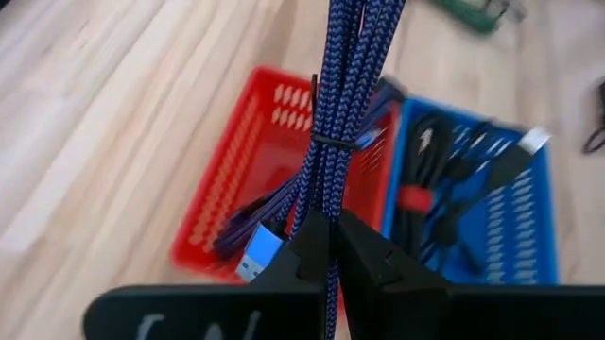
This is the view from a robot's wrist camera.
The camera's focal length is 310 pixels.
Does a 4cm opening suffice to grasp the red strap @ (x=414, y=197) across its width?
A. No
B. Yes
B
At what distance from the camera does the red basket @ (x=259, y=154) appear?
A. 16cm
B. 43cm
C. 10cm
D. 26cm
D
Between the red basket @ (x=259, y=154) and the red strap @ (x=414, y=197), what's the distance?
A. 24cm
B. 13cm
B
